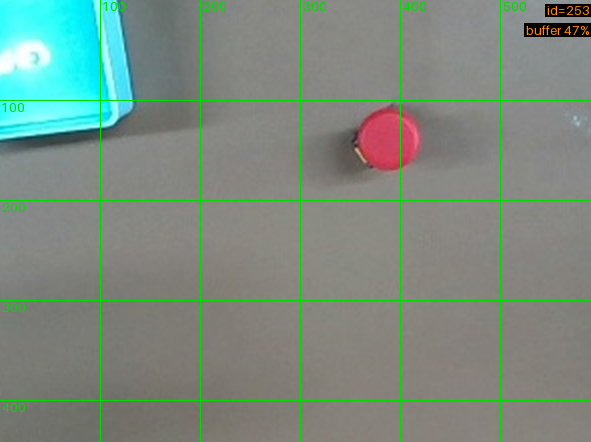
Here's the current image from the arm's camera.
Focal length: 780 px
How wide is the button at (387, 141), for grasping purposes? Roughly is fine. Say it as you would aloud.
Four centimetres.

